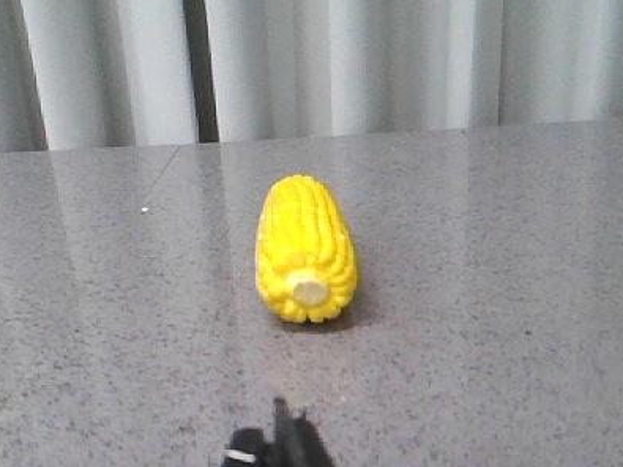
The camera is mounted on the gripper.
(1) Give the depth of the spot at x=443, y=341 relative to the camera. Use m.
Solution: 0.368m
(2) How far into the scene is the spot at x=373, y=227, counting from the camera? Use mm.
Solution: 516mm
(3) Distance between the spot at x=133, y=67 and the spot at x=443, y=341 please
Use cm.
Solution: 49.8cm
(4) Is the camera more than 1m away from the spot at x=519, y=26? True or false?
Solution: False
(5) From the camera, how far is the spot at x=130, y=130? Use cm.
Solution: 79.5cm
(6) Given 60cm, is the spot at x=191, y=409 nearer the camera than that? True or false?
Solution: True
